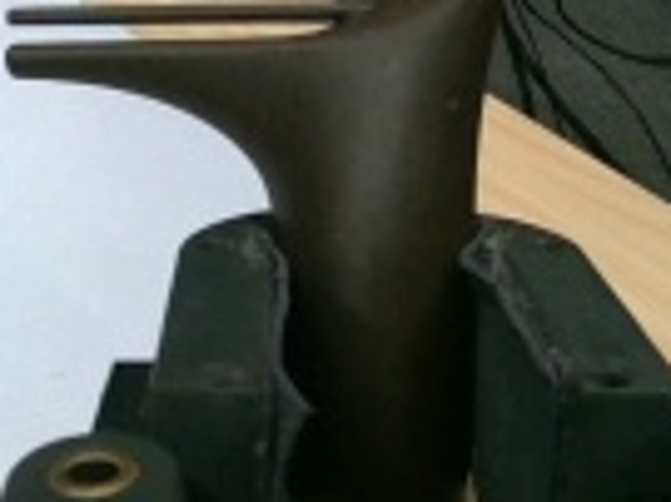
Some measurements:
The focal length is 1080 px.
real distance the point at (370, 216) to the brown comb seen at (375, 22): 1.4 centimeters
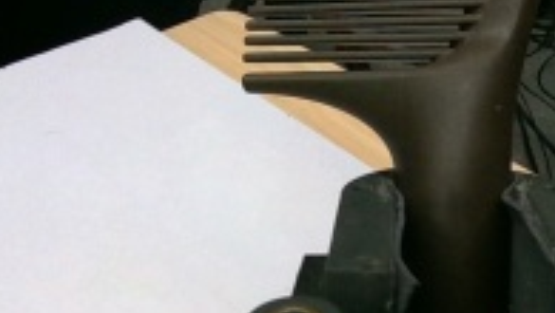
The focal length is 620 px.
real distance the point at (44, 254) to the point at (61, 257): 1.0 centimeters
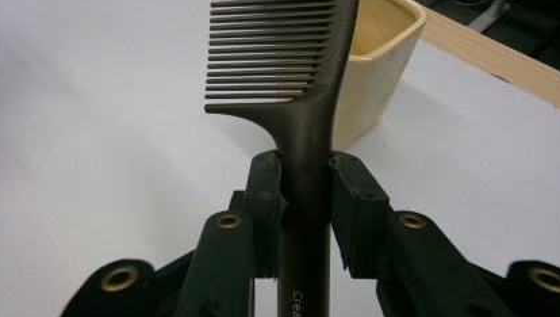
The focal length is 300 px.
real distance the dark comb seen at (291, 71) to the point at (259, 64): 0.9 centimeters
